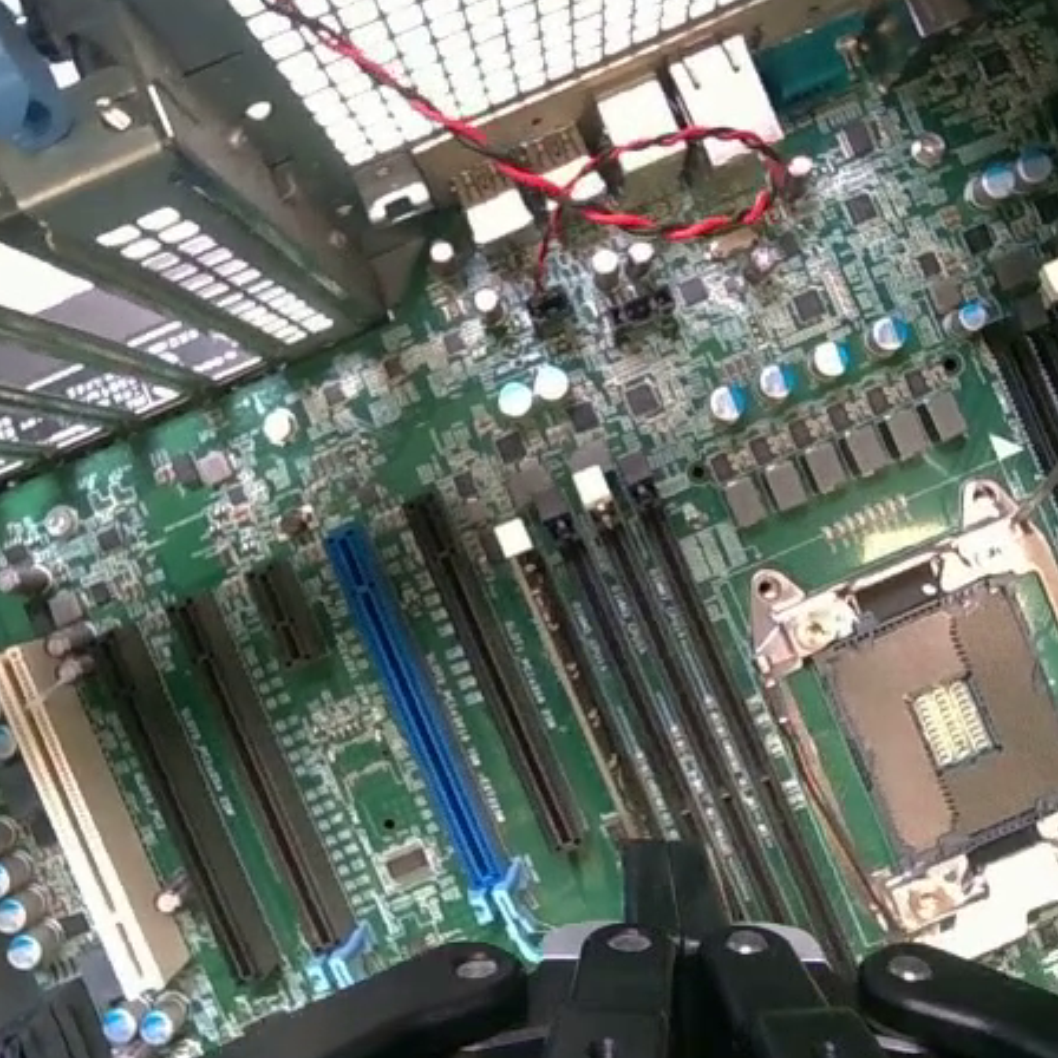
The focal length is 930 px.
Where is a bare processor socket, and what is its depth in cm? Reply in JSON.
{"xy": [952, 728], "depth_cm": 22.6}
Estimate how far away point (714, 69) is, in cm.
19.6
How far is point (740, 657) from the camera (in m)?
0.227
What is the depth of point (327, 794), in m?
0.228
